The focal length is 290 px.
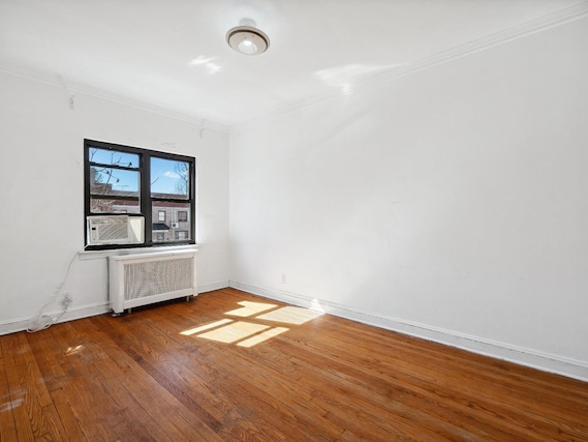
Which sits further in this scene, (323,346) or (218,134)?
(218,134)

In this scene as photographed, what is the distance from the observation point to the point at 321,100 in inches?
143

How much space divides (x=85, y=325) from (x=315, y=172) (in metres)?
3.14

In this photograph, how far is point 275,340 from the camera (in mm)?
2820

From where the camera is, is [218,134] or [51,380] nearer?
[51,380]

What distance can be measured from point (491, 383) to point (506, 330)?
0.56 meters

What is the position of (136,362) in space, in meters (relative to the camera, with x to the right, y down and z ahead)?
(-1.28, 1.15, 2.35)

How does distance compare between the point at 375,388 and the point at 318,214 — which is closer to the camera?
the point at 375,388

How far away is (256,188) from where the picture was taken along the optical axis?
14.7 ft

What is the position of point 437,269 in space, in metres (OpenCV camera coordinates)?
(1.37, 0.47, 2.79)

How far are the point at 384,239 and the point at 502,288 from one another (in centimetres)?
109

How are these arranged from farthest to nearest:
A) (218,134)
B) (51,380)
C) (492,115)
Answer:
(218,134) → (492,115) → (51,380)

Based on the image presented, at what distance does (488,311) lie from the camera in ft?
8.30

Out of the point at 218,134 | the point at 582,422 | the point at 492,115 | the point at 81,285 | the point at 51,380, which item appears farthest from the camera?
the point at 218,134

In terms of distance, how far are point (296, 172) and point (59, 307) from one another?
10.4 ft

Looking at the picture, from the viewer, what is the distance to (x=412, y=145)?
2.93 metres

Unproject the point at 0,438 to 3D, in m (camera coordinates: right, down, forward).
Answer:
(-1.58, 1.17, 1.54)

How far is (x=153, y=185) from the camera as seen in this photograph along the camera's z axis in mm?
4071

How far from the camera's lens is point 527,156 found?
7.69 ft

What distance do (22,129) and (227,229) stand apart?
9.14 ft

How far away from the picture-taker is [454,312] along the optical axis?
2.70 meters

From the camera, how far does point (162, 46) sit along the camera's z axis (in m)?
2.58

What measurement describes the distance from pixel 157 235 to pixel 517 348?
425 cm
